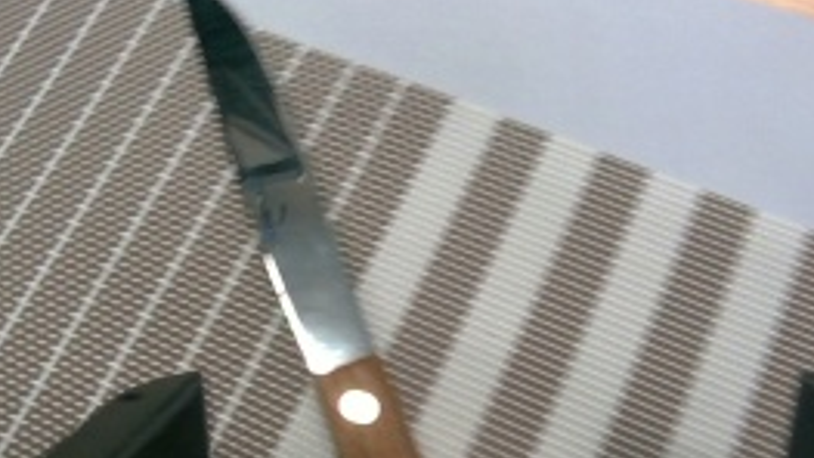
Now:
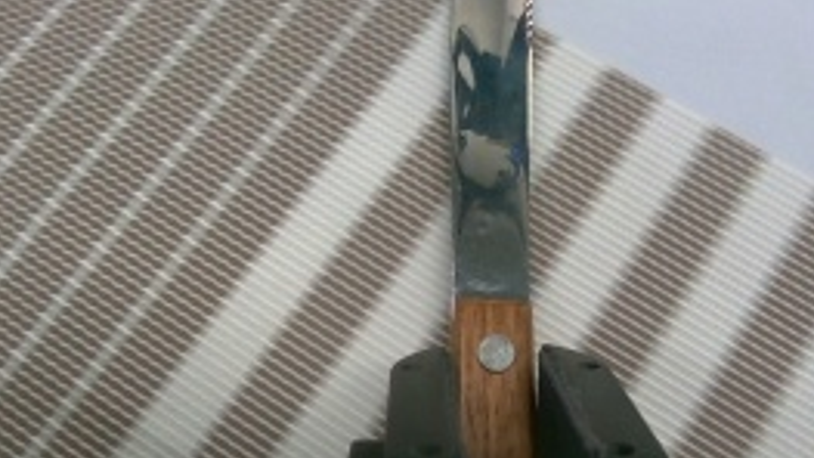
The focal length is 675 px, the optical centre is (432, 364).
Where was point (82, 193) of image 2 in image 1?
[149, 336]
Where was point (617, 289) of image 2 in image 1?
[642, 352]
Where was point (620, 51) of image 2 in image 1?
[607, 136]
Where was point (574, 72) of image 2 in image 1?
[569, 161]
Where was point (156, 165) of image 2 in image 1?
[211, 301]
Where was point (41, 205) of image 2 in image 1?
[115, 352]
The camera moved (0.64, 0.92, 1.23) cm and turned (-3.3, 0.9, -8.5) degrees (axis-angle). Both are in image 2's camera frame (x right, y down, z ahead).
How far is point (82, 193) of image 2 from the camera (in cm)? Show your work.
Match in image 1: (149, 336)
Lens distortion: small
Without the rotation = (149, 336) rotated by (3.3, -0.9, 8.5) degrees = (145, 254)
Shift in x = 145 - 82 = 63 px
Pixels from centre = 145 - 432 = -287 px
Depth = (focal length · move right - pixels from centre · move ahead) / shift = (675 · 0.64 - (-287) · 1.23) / 63 = (432 - (-353.01)) / 63 = 785.01 / 63 = 12.5 cm
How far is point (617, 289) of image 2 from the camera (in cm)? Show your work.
Match in image 1: (642, 352)
Lens distortion: small
Without the rotation = (642, 352) rotated by (3.3, -0.9, 8.5) degrees = (633, 344)
Shift in y = 344 - 289 = 55 px
Pixels from centre = 344 - 364 = -20 px
Depth = (focal length · move down - pixels from centre · move ahead) / shift = (675 · 0.92 - (-20) · 1.23) / 55 = (621 - (-24.6)) / 55 = 645.6 / 55 = 11.7 cm
